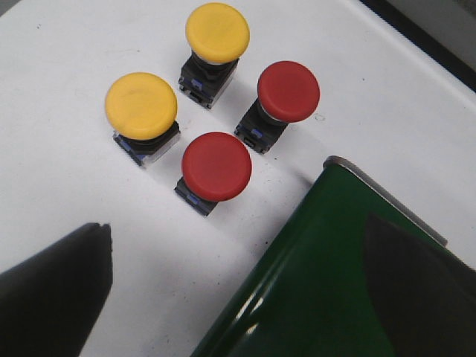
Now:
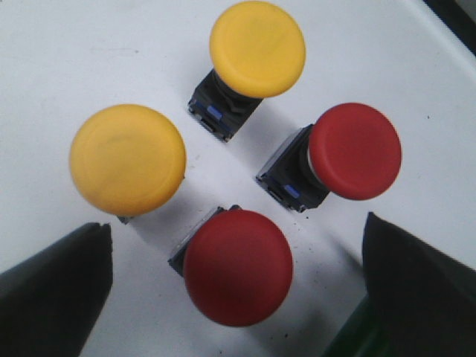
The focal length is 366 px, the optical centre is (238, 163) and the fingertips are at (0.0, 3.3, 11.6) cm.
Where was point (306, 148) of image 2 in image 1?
[259, 97]
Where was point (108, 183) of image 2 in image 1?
[130, 118]
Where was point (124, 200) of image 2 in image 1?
[140, 128]
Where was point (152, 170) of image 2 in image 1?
[156, 110]
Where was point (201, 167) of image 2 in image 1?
[192, 128]
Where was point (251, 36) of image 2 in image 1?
[212, 25]
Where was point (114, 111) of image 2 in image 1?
[128, 76]
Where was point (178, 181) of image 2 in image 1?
[173, 117]
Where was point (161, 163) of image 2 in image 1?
[161, 105]
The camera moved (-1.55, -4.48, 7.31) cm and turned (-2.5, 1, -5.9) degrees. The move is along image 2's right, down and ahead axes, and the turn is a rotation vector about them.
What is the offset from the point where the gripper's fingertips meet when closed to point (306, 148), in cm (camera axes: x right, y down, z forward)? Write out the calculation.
Same point in image 1: (259, 97)
Lens distortion: small
Without the rotation = (259, 97) rotated by (2.5, -1, 5.9) degrees = (260, 83)
Disparity in y = 83 − 148 = -65 px
Pixels from centre = 83 − 163 = -80 px
Depth = (focal length × move down − pixels from centre × move ahead) ÷ disparity = (366 × (-4.48) − (-80) × 7.31) ÷ (-65) = (-1639.68 − (-584.8)) ÷ (-65) = -1054.88 ÷ (-65) = 16.2 cm
Right of the camera = (x − centre x) × depth ÷ focal length = (306 − 238) × 16.2 ÷ 366 = 3.0 cm
Down from the camera = (y − centre y) × depth ÷ focal length = (148 − 163) × 16.2 ÷ 366 = -0.7 cm
From the fingertips = (right, down, depth) − fingertips = (3.0, -0.7, 16.2) − (0.0, 3.3, 11.6) = (3.0, -4.0, 4.6) cm
Between the fingers? no
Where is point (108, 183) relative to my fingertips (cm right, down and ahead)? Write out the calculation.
Same point in image 1: (130, 118)
Lens distortion: small
Without the rotation = (130, 118) rotated by (2.5, -1, 5.9) degrees = (128, 90)
Disparity in y = 90 − 183 = -93 px
Pixels from centre = 90 − 163 = -73 px
Depth = (focal length × move down − pixels from centre × move ahead) ÷ disparity = (366 × (-4.48) − (-73) × 7.31) ÷ (-93) = (-1639.68 − (-533.63)) ÷ (-93) = -1106.05 ÷ (-93) = 11.9 cm
Right of the camera = (x − centre x) × depth ÷ focal length = (108 − 238) × 11.9 ÷ 366 = -4.2 cm
Down from the camera = (y − centre y) × depth ÷ focal length = (183 − 163) × 11.9 ÷ 366 = 0.7 cm
From the fingertips = (right, down, depth) − fingertips = (-4.2, 0.7, 11.9) − (0.0, 3.3, 11.6) = (-4.2, -2.6, 0.3) cm
Between the fingers? no
